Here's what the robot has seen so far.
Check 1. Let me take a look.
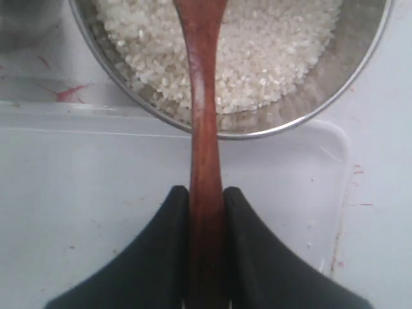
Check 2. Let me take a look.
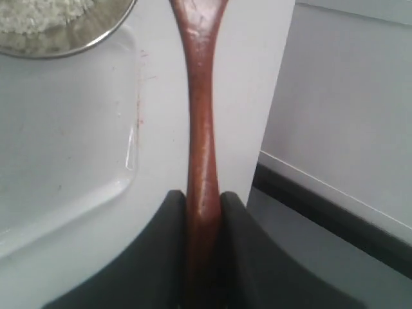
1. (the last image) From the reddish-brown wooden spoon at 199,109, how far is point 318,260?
Approximately 95.6 cm.
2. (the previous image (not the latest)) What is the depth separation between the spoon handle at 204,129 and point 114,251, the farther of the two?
Roughly 11.2 cm farther from the camera.
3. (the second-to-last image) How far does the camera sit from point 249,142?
About 21.7 cm.
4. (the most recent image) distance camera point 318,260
About 92.7 cm from the camera.
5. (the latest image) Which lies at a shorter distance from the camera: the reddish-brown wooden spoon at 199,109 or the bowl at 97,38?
Going with the reddish-brown wooden spoon.
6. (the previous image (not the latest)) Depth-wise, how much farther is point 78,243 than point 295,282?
Point 78,243 sits 14.2 cm further back.
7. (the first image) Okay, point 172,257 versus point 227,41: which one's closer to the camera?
Point 172,257, it seems.
